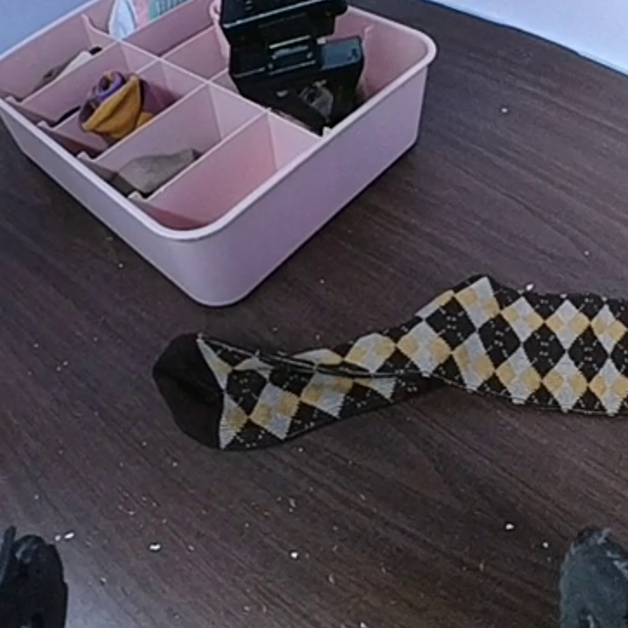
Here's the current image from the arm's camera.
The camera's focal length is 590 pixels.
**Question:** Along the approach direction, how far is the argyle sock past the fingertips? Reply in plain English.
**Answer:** That'd be 19.3 centimeters.

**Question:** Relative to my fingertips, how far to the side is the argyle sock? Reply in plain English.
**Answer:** 5.6 centimeters right or so.

